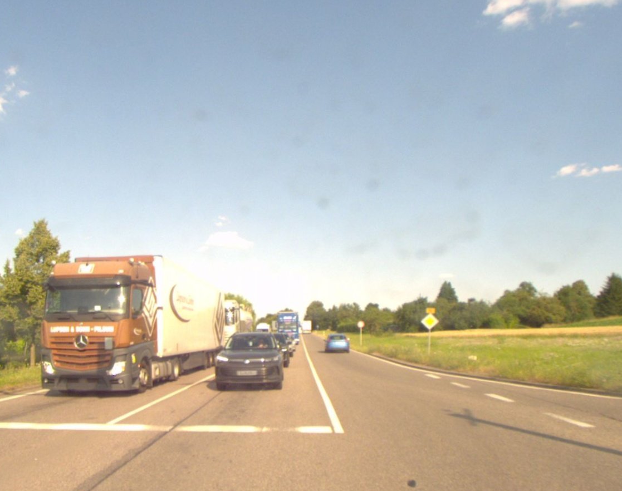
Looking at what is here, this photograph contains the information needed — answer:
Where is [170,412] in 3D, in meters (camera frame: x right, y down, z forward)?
(-3.06, 3.52, 10.15)

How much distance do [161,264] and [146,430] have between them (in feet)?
24.6

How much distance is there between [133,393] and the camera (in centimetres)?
1173

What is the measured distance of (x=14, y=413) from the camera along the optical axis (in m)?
9.74

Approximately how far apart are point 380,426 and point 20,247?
95.9 feet

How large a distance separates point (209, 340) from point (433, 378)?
10487mm

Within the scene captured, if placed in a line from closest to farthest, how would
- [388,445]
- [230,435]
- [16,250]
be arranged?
1. [388,445]
2. [230,435]
3. [16,250]

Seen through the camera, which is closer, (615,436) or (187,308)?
(615,436)

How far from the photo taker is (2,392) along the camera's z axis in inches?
484

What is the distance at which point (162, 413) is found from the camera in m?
10.1

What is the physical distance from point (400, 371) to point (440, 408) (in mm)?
10124

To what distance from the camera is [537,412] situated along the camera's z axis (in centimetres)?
1081

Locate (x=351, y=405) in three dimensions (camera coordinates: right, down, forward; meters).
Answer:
(0.82, 3.56, 11.28)

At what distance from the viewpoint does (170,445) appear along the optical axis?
275 inches

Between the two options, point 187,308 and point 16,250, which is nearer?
point 187,308

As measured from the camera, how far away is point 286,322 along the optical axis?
62.6 meters

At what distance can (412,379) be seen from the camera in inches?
687

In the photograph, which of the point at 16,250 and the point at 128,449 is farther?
the point at 16,250

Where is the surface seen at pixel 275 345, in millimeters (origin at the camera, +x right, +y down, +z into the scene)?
(-1178, 3017, 15225)

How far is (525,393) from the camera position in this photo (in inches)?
543

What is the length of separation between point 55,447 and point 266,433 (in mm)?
3381

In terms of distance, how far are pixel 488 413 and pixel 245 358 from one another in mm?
6126

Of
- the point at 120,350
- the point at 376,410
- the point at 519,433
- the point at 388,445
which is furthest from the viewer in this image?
the point at 120,350
